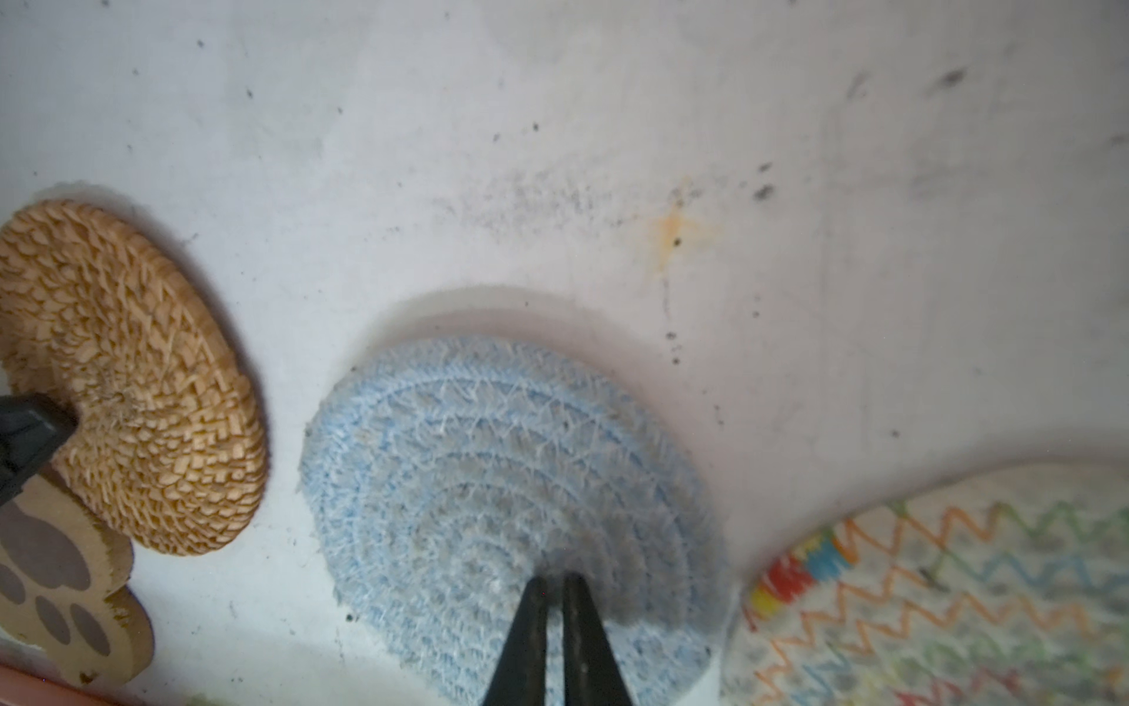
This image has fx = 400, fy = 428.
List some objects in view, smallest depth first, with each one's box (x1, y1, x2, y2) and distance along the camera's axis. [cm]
light blue woven coaster: [301, 337, 728, 706], 8.9 cm
brown wicker coaster: [0, 201, 266, 554], 12.2 cm

